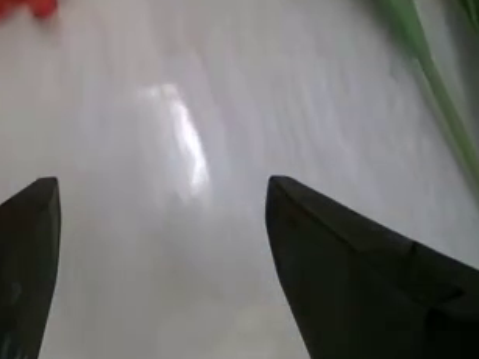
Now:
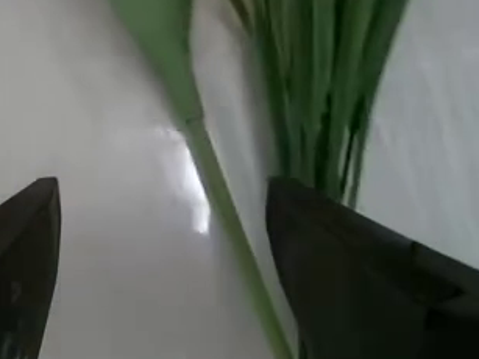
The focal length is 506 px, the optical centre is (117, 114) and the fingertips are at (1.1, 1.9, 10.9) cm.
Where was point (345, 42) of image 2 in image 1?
out of view
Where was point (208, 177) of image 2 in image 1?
[436, 99]
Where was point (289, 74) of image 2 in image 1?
out of view
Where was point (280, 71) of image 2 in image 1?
out of view
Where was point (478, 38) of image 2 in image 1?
out of view
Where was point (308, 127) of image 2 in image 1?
out of view
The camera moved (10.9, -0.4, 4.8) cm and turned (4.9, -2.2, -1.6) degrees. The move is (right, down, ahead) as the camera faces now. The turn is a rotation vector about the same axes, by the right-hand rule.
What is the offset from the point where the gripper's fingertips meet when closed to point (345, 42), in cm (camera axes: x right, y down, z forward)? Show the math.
In image 1: out of view, so can't triangulate
Estimated depth ~ 15.0 cm
Right of the camera = (x - centre x) * depth / focal length = (345 - 117) * 15.0 / 506 = 6.8 cm
Down from the camera = (y - centre y) * depth / focal length = (42 - 114) * 15.0 / 506 = -2.1 cm
Offset = (right, down, depth) - fingertips = (6.8, -2.1, 15.0) - (1.1, 1.9, 10.9) = (5.7, -4.0, 4.1) cm
If I closed now, would that point be between the fingertips? no
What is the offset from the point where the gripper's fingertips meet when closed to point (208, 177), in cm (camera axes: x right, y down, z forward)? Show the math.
In image 1: (436, 99)
Lens distortion: small
Without the rotation = (436, 99) rotated by (-4.9, 2.2, 1.6) degrees = (464, 152)
Shift in x = 464 - 208 = 256 px
Pixels from centre = 464 - 117 = 347 px
Depth = (focal length * move right - pixels from centre * move ahead) / shift = (506 * 10.9 - 347 * 4.8) / 256 = (5515.4 - 1665.6) / 256 = 3849.8 / 256 = 15.0 cm
Right of the camera = (x - centre x) * depth / focal length = (208 - 117) * 15.0 / 506 = 2.7 cm
Down from the camera = (y - centre y) * depth / focal length = (177 - 114) * 15.0 / 506 = 1.9 cm
Offset = (right, down, depth) - fingertips = (2.7, 1.9, 15.0) - (1.1, 1.9, 10.9) = (1.6, 0.0, 4.1) cm
If I closed now, would that point be between the fingertips? no
